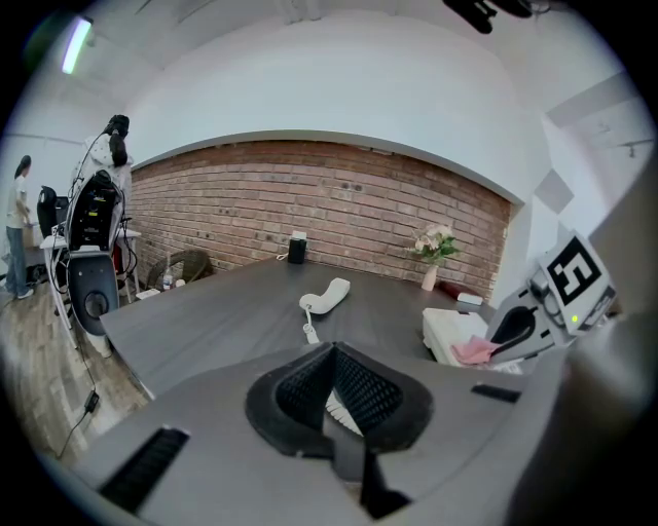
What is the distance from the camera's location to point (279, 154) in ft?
2.557

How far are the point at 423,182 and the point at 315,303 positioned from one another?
87.6 centimetres

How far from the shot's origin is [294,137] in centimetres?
68.8

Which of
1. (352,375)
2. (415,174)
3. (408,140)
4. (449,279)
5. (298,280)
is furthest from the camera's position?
(449,279)

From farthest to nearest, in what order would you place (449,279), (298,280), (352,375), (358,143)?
1. (449,279)
2. (358,143)
3. (298,280)
4. (352,375)

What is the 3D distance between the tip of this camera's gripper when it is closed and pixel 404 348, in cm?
21.1

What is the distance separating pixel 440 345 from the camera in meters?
0.200

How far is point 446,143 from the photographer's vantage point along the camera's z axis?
551 mm

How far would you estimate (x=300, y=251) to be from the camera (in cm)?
73.1

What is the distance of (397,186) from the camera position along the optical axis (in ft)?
2.460

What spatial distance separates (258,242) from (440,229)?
0.964 meters

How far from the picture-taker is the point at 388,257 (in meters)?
0.819

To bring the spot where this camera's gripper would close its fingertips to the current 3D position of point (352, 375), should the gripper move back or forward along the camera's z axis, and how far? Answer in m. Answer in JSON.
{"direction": "back", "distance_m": 0.031}

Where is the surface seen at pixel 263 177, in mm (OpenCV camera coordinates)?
(-412, -525, 812)

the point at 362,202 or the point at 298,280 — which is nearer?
the point at 298,280

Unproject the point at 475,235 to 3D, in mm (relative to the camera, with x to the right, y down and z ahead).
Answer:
(876, -175, 738)

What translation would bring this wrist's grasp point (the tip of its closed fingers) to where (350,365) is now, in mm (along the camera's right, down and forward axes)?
(3, 7, -28)

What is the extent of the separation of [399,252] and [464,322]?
60.5 cm

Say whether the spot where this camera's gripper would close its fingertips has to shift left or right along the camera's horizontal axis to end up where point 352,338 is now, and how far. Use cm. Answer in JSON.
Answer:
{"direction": "right", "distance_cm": 2.8}

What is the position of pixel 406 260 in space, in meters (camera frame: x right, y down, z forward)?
(0.413, -0.022, 0.812)

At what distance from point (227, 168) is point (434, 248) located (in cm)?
130.3

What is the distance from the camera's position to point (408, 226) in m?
0.780

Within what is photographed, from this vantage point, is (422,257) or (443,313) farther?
(422,257)

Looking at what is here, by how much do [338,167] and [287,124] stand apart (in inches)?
14.07

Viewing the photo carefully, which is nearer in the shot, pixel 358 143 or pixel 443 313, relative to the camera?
pixel 443 313

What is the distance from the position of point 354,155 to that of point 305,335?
0.890 m

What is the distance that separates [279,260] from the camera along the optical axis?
75.0cm
